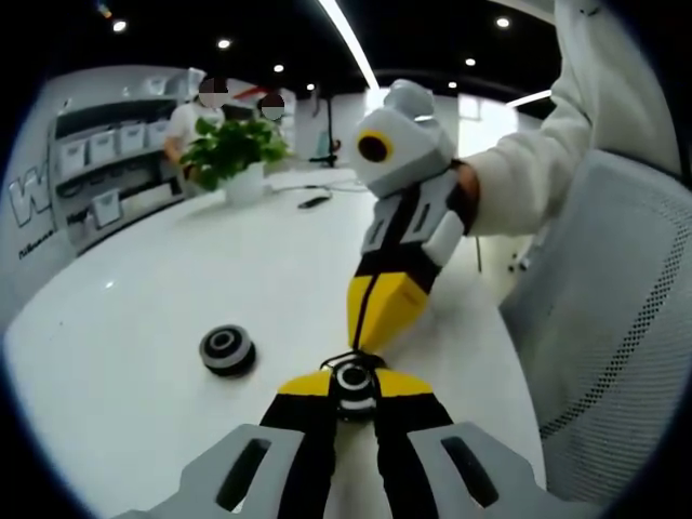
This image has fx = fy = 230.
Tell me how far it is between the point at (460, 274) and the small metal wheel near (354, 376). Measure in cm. 19.4cm.
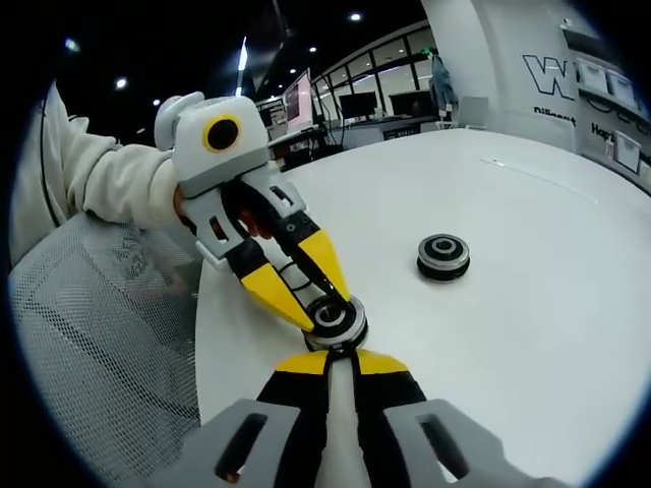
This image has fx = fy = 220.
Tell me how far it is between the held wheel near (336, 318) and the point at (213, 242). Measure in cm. 9.3cm.
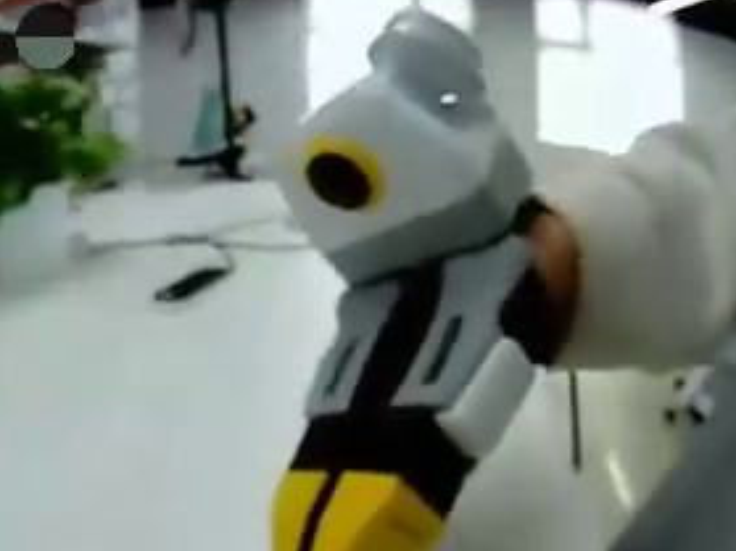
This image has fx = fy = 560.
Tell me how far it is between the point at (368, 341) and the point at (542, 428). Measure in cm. 18.0cm.
